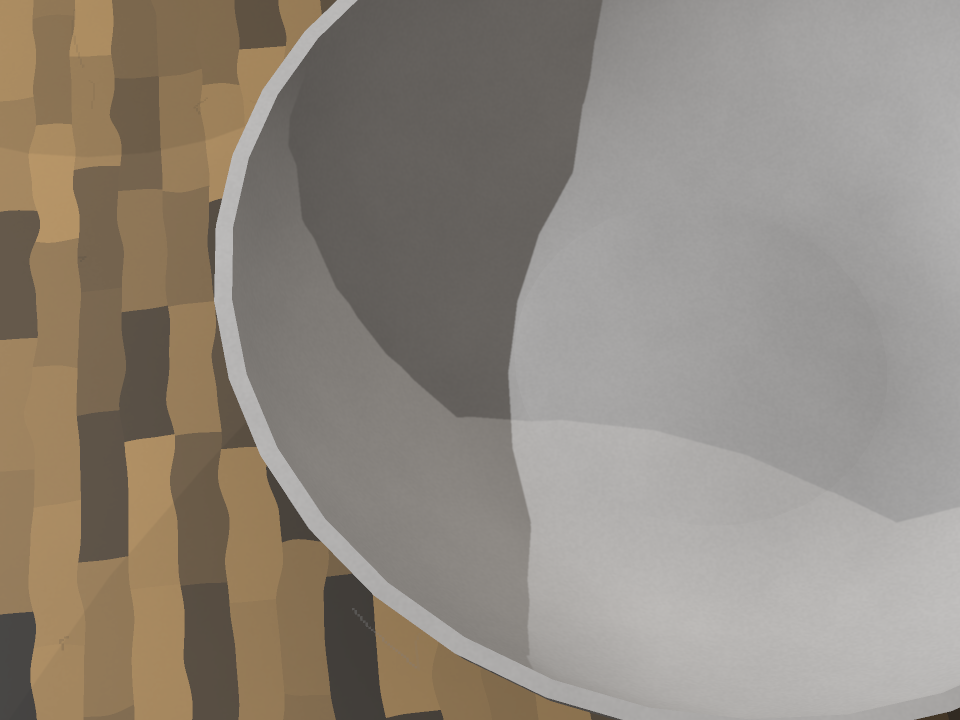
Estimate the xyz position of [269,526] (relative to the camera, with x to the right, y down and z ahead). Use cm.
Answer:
(-3.8, 3.0, 32.8)

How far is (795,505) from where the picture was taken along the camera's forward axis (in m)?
0.327

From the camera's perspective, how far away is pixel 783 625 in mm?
309

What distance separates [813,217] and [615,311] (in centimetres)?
4.6

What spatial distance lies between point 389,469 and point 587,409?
0.042 m

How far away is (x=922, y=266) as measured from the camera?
35.2 cm

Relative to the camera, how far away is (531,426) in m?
0.335

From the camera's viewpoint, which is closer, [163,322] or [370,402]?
[370,402]

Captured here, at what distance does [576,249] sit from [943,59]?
82 millimetres

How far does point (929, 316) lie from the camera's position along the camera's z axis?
0.347 meters

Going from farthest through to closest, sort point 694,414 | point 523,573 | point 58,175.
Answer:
point 58,175 > point 694,414 > point 523,573

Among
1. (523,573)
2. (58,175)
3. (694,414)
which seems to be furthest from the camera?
(58,175)

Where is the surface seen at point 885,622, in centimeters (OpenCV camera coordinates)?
(6.9, 4.5, 30.6)

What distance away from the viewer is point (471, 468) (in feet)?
1.077

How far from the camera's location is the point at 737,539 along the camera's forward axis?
1.061ft

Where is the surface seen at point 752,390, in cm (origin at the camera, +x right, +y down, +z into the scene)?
(5.1, 0.6, 33.9)

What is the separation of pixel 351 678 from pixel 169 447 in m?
0.057

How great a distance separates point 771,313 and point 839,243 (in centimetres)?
2.2

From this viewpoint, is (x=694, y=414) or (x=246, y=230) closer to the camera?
(x=246, y=230)

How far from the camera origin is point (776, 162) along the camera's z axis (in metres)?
0.365

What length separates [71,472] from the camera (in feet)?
1.093

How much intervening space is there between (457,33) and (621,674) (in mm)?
134

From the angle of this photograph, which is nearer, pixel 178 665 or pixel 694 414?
pixel 178 665
